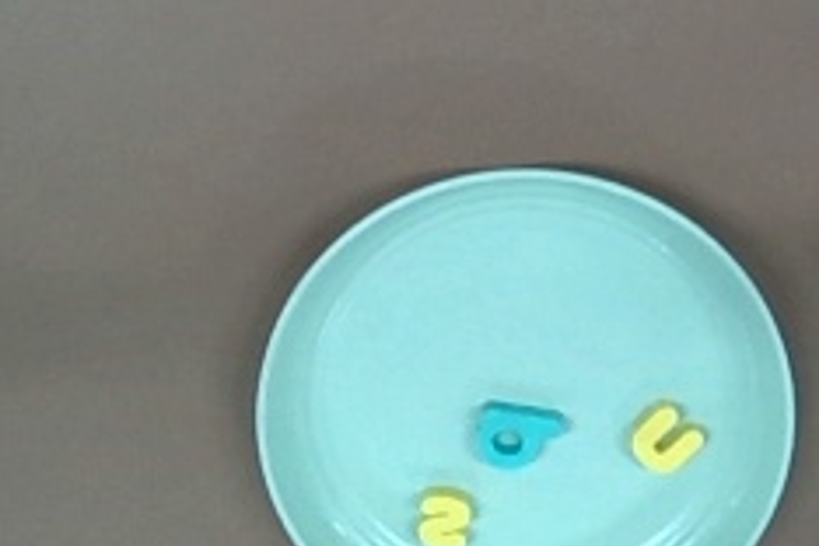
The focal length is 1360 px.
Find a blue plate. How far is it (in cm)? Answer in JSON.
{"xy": [530, 404], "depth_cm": 51.8}
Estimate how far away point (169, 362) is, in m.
0.518
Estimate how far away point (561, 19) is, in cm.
48.7
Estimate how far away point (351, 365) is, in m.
0.511
